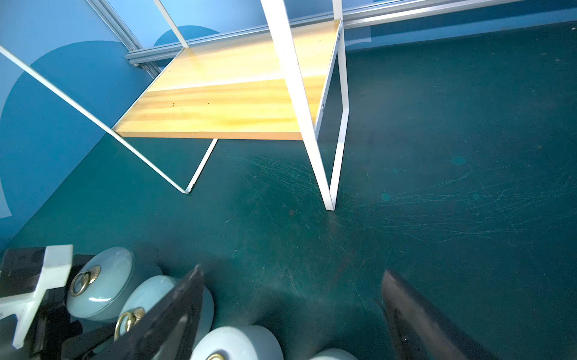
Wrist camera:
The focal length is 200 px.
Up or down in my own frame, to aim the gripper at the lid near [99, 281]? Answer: down
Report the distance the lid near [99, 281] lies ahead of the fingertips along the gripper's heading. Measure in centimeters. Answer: about 10.2 cm
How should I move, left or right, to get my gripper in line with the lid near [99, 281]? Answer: left
